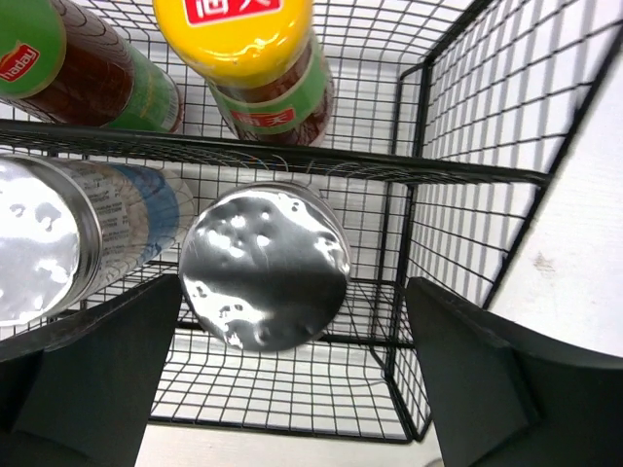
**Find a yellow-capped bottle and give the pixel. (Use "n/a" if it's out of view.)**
x=257, y=68

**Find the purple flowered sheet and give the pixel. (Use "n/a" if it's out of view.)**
n/a

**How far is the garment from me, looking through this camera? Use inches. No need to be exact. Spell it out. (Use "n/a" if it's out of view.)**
n/a

